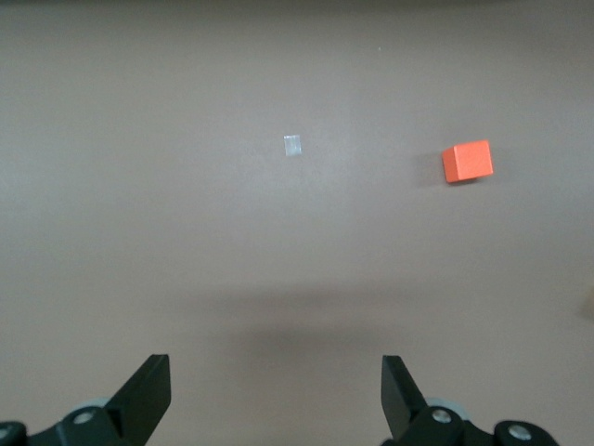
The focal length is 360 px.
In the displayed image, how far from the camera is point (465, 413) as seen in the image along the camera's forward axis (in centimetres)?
56.5

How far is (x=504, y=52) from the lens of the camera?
53.4 centimetres

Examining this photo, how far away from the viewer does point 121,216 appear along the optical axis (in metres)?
0.561

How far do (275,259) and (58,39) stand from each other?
1.553 ft

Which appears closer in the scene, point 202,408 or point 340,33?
point 340,33

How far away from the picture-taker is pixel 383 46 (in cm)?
53.7

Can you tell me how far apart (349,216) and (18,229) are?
52.4 centimetres

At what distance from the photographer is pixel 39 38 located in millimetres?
548

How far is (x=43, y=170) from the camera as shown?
0.560 meters

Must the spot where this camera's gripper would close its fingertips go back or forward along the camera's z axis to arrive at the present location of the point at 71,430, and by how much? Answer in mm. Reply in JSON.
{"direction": "back", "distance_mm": 67}

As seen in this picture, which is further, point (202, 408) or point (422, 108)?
point (202, 408)

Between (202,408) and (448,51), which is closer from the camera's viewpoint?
(448,51)

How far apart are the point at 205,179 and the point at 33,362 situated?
410 millimetres

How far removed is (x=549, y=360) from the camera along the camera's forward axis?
56.0 cm

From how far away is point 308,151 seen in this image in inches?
21.61

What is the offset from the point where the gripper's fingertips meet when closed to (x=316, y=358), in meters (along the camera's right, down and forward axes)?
(0.037, 0.145, 0.403)

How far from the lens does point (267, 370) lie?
0.571m

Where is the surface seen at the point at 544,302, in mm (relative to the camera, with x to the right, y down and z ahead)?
(380, 117, 555)

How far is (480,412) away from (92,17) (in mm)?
861

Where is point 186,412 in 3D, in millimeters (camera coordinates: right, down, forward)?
(-184, 299, 578)

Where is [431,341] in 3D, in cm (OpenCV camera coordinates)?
(20.6, 17.9, 56.2)

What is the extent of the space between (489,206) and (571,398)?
330 millimetres

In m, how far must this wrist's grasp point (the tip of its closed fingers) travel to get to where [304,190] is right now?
0.406

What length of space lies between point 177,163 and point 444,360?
51.7 cm

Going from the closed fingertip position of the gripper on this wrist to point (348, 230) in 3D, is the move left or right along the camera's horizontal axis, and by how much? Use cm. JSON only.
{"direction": "right", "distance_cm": 8.5}
